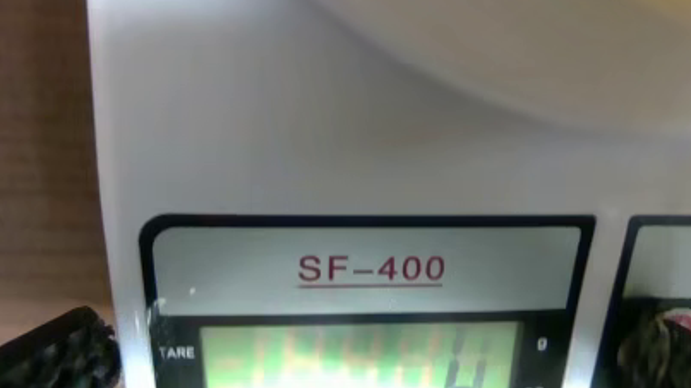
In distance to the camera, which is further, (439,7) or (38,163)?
(38,163)

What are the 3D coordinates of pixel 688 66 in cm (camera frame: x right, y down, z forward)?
(4.7, -1.8, 7.3)

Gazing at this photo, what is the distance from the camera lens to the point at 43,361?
0.277 feet

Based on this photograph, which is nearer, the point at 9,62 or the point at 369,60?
the point at 369,60

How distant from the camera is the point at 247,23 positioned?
0.240ft

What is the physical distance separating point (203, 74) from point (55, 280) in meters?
0.057

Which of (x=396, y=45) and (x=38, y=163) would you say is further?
(x=38, y=163)

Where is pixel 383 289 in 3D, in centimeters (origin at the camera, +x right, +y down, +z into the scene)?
(0.6, 1.5, 8.8)

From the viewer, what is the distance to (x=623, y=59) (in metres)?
0.072

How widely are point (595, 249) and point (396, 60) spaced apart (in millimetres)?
44

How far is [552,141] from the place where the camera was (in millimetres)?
79

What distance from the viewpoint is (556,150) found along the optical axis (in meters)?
0.080

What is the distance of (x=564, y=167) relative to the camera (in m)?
0.081

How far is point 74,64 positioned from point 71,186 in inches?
0.86

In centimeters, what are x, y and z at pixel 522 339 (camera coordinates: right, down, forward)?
(2.9, 2.4, 9.3)

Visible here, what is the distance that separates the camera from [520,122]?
7.8 cm

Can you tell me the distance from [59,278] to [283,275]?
1.93 inches

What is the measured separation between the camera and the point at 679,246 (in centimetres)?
8.6

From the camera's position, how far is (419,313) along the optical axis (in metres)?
0.090
